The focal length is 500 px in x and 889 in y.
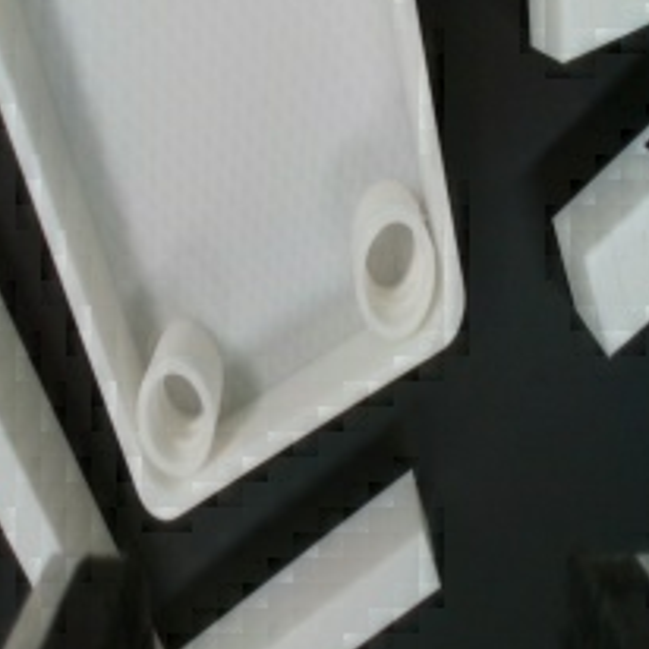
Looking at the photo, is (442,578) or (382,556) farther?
(442,578)

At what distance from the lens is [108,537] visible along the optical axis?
0.255m

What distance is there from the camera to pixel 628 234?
0.662 ft

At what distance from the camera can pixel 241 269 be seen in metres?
0.230

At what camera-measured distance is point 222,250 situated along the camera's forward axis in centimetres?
22.7

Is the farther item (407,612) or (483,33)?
(407,612)

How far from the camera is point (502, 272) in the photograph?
23.5cm

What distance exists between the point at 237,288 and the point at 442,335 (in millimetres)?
94

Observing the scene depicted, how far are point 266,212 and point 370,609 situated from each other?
11.9 centimetres

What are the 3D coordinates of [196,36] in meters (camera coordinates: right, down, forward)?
(-0.053, -0.067, 0.207)

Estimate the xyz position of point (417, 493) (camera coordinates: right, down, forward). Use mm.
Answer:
(49, 50, 261)

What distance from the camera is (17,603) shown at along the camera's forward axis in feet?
0.895

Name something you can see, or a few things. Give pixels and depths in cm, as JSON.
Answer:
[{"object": "white bar", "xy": [313, 593], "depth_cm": 24.8}]

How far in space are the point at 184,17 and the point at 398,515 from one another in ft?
0.531

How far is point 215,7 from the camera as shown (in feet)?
0.671

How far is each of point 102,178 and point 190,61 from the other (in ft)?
0.164

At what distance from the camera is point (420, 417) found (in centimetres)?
25.1

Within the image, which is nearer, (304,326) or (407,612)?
(304,326)
